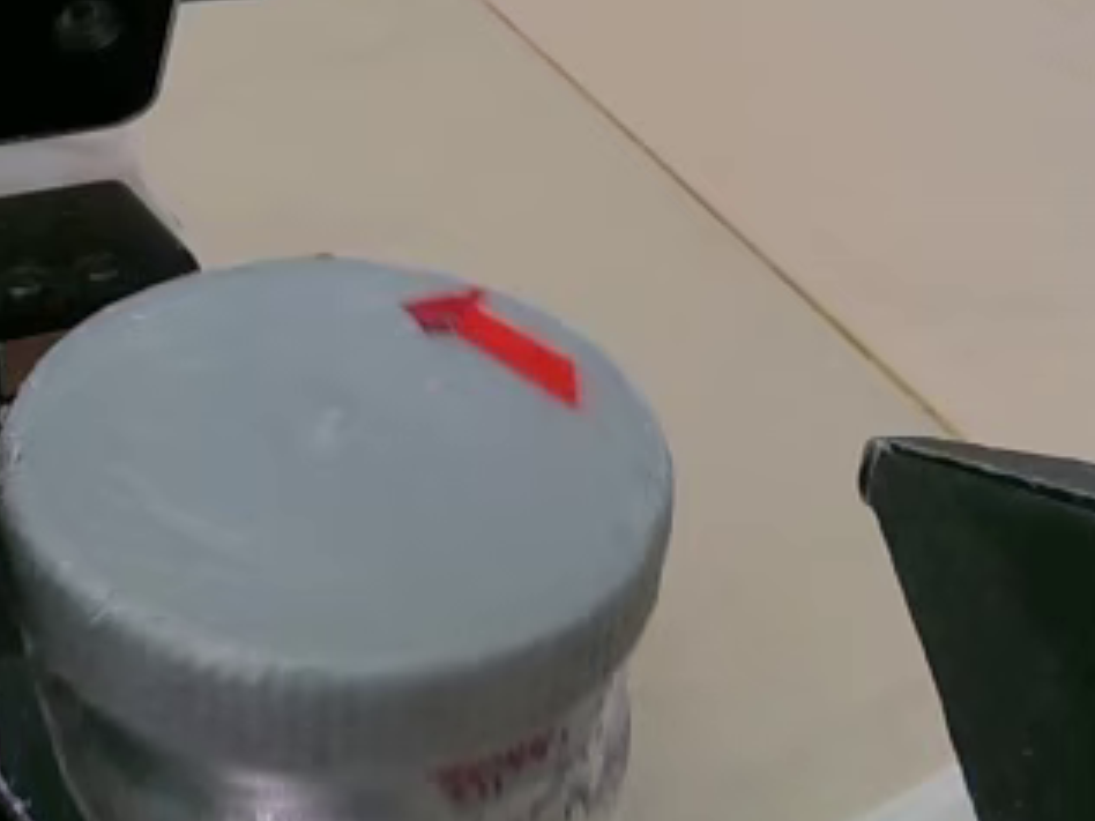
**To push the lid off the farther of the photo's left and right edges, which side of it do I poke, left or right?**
left

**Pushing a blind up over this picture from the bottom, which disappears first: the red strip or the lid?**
the lid

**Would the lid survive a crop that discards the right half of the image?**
yes

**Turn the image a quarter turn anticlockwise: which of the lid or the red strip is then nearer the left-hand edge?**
the red strip

